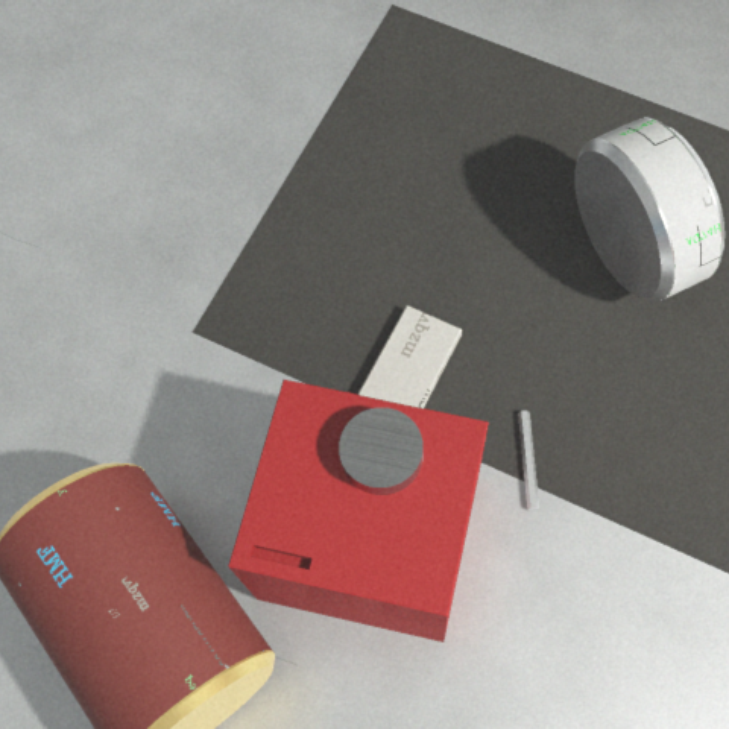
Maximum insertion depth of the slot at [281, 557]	0.5 centimeters
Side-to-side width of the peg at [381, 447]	3.4 centimeters
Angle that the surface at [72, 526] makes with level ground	5°
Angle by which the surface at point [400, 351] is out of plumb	90°
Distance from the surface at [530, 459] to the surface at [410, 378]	7.1 centimeters
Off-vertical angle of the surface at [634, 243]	0°
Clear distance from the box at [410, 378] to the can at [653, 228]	8.4 centimeters
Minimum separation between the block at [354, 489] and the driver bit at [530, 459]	2.1 centimeters
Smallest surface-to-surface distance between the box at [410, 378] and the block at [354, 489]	1.4 centimeters
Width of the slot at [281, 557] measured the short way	0.5 centimeters
